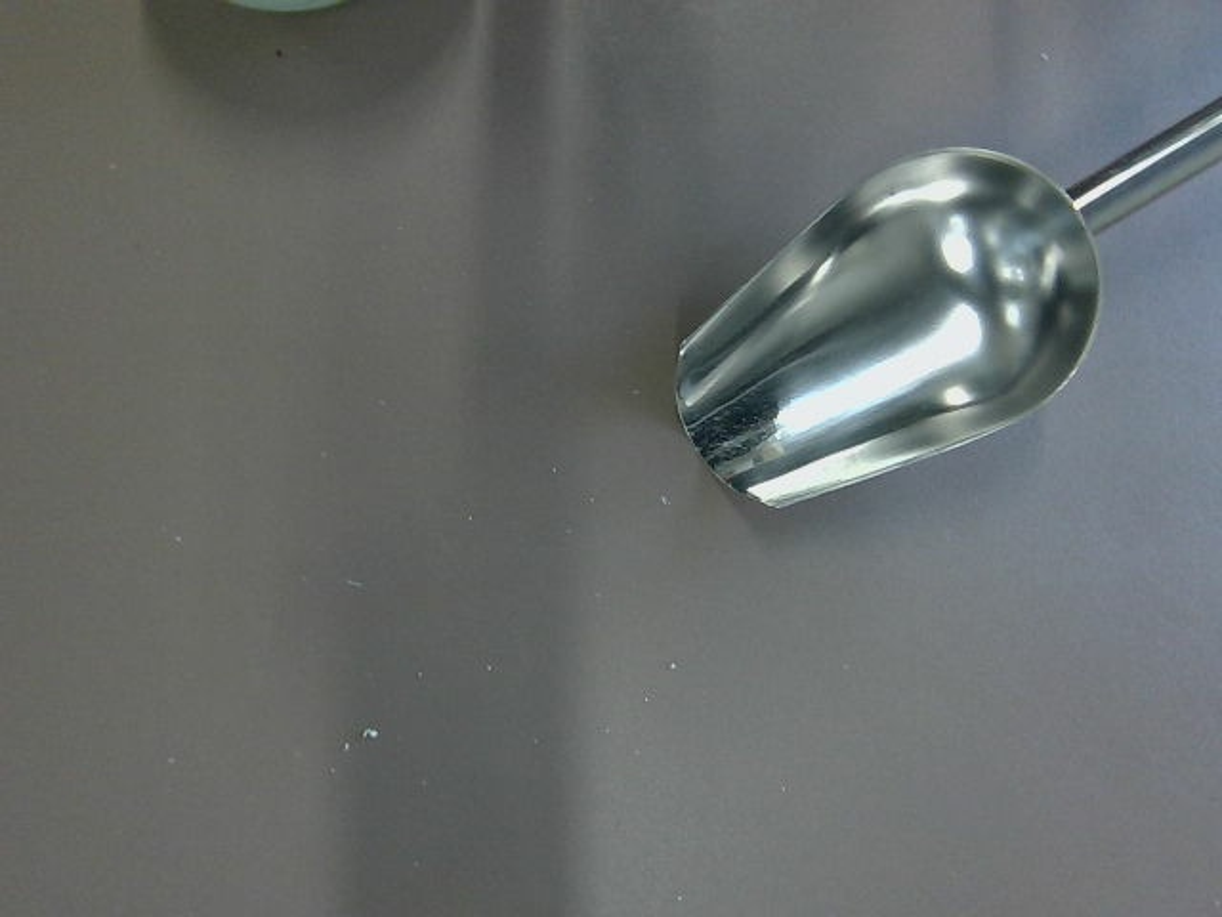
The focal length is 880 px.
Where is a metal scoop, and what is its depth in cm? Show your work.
Position in the image: (888, 327)
Opposite edges: (907, 162), (1020, 416)
Span in pixels = √((1020 − 907)² + (416 − 162)²) = 278 px
Actual span ≈ 9.5 cm
Depth = focal length × actual span / span in pixels = 880 × 9.5 / 278 = 30.1 cm
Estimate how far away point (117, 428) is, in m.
0.35
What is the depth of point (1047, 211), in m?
0.30
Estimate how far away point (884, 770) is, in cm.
33.1
